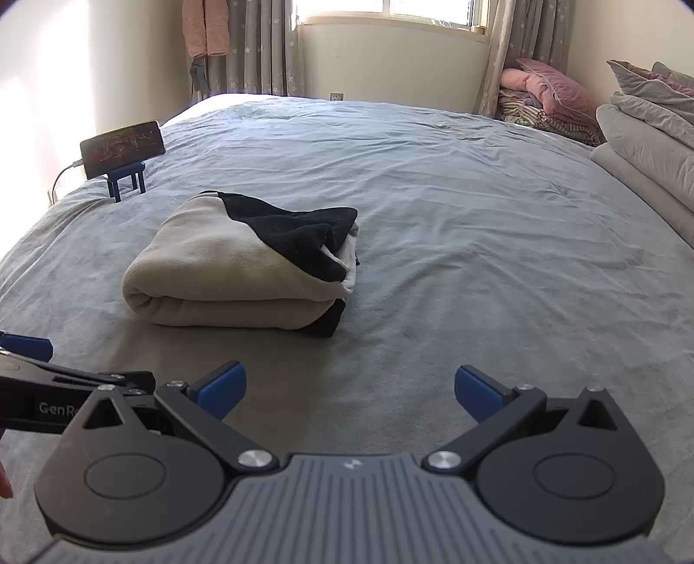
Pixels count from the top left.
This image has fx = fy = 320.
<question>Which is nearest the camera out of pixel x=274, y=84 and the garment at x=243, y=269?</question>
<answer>The garment at x=243, y=269</answer>
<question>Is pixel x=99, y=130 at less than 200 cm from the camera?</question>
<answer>Yes</answer>
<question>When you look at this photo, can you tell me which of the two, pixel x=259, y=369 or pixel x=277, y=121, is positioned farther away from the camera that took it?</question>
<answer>Pixel x=277, y=121</answer>
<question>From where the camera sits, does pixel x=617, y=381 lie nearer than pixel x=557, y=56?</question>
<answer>Yes</answer>
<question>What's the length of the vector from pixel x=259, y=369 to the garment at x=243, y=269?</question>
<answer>About 7.3 cm</answer>
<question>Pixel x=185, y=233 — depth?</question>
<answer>About 25.8 cm</answer>
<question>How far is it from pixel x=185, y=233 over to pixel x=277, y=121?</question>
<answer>About 67.8 cm</answer>
